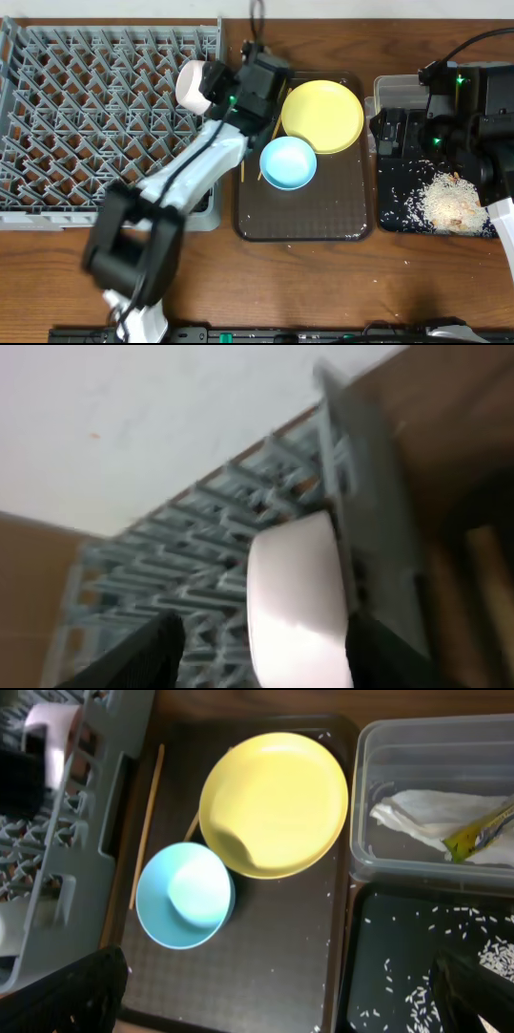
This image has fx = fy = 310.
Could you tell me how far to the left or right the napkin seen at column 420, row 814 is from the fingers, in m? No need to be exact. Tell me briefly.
0.15 m right, more or less.
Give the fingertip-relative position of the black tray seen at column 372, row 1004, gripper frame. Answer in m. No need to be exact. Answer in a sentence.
That's 0.10 m right, 0.20 m down and 0.16 m forward.
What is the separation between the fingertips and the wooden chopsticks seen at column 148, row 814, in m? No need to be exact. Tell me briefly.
0.39 m away.
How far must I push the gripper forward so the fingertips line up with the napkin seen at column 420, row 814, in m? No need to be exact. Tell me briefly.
0.24 m.
